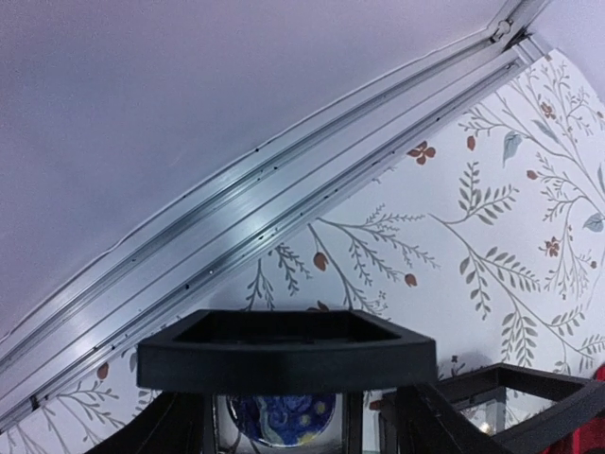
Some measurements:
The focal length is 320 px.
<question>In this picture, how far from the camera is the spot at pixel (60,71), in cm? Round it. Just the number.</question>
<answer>7</answer>
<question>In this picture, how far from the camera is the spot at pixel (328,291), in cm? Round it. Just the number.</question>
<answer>14</answer>
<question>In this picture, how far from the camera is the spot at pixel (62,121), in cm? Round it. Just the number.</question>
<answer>8</answer>
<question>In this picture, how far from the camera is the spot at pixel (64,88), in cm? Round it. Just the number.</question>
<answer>7</answer>
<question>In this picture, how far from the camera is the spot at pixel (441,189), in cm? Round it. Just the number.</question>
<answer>16</answer>
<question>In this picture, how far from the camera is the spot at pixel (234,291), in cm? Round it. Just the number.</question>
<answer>14</answer>
